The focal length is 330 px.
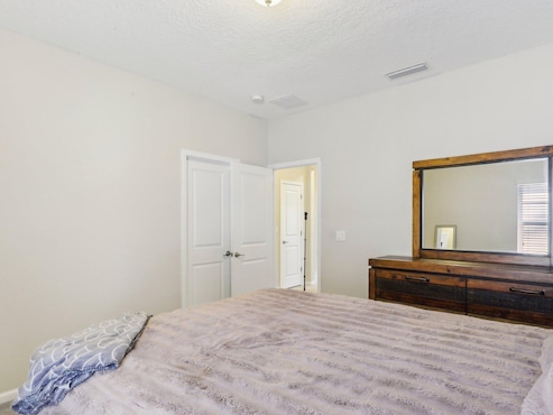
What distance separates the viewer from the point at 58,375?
1230 millimetres

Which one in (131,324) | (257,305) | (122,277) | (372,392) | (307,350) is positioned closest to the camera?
(372,392)

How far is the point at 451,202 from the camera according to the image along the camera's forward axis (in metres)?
3.15

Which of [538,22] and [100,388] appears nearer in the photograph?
[100,388]

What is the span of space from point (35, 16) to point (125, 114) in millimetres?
969

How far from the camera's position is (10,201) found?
8.18ft

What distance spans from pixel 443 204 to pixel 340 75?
5.25ft

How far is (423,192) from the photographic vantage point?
10.9 feet

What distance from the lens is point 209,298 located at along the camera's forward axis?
12.7ft

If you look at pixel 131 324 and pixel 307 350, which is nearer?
pixel 307 350

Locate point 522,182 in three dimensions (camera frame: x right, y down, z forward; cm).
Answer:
(205, -21, 278)

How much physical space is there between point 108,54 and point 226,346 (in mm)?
2672

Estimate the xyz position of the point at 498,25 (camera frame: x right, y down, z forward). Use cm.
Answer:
(161, -132, 244)

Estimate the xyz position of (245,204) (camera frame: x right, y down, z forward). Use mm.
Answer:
(-396, -34, 4240)

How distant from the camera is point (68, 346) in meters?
1.37

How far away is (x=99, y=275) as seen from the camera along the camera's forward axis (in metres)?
2.96

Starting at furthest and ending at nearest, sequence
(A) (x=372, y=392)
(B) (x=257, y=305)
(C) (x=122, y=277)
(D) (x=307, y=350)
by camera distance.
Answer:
(C) (x=122, y=277), (B) (x=257, y=305), (D) (x=307, y=350), (A) (x=372, y=392)

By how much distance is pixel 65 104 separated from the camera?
280 centimetres

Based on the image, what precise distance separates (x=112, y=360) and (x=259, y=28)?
2.32 m

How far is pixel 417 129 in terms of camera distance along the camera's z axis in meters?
3.41

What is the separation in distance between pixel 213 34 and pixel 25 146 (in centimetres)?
167

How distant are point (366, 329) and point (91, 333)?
50.9 inches

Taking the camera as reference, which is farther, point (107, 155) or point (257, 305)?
point (107, 155)
